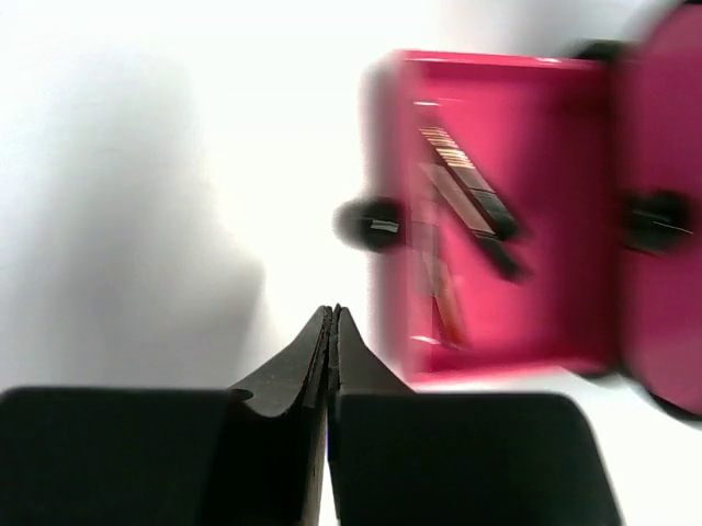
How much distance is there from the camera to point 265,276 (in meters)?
0.238

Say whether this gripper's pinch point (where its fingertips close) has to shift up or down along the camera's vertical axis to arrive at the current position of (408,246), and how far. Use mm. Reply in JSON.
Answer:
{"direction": "up", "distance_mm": 29}

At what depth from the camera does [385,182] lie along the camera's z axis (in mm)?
251

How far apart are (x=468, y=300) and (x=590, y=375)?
0.282 feet

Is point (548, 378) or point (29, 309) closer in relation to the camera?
point (29, 309)

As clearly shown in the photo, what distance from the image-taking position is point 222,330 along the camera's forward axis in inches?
9.21

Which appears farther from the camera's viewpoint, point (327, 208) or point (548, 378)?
point (548, 378)

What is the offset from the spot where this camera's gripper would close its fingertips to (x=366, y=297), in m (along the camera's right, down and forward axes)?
(0.015, 0.000, 0.105)

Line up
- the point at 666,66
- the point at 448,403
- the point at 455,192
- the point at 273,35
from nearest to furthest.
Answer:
1. the point at 448,403
2. the point at 666,66
3. the point at 273,35
4. the point at 455,192

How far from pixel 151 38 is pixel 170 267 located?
0.378 ft

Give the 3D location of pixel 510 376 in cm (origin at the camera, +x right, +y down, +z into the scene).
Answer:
(8.8, 5.9, 23.7)

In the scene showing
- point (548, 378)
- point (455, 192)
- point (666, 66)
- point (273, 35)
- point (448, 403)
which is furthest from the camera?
point (548, 378)

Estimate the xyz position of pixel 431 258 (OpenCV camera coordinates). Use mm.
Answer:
(47, -7, 253)

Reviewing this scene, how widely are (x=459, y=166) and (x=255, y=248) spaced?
126 millimetres

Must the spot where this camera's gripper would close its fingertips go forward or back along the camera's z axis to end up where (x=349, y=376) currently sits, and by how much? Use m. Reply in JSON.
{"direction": "back", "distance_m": 0.063}

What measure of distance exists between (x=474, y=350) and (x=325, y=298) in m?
0.095

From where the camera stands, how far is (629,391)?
1.031 ft

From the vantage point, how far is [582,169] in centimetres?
26.7

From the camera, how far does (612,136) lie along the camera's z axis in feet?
0.874

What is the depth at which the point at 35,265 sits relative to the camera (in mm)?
208

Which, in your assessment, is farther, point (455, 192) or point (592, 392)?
point (592, 392)

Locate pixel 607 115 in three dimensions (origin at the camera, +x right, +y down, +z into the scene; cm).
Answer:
(15.6, -9.4, 26.0)

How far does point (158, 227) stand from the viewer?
0.221 m

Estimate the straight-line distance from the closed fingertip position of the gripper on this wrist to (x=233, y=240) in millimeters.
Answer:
105

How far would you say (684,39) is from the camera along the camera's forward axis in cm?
18.3

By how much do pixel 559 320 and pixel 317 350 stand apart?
220mm

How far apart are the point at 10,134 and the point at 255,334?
152 millimetres
